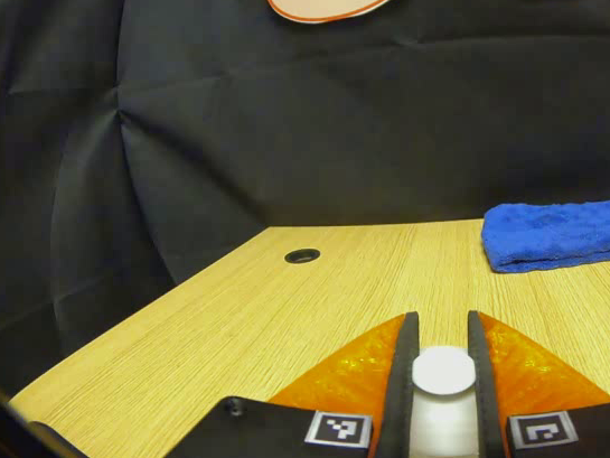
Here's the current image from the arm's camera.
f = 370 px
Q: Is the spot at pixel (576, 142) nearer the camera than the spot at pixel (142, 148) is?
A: yes
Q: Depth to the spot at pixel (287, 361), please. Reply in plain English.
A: The range from the camera to the spot at pixel (287, 361) is 32.0 centimetres.
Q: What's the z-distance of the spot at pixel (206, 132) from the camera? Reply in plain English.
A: The depth at the spot at pixel (206, 132) is 65.5 centimetres.
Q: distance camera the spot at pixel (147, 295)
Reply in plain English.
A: From the look of it, the spot at pixel (147, 295) is 73.0 centimetres from the camera.
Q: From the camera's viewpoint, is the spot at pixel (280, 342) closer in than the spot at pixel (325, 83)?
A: yes
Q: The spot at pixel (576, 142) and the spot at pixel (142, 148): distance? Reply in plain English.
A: Between the spot at pixel (576, 142) and the spot at pixel (142, 148), the distance is 80.0 centimetres.
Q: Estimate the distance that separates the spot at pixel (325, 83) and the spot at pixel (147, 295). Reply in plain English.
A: As the crow flies, the spot at pixel (325, 83) to the spot at pixel (147, 295) is 61.0 centimetres.
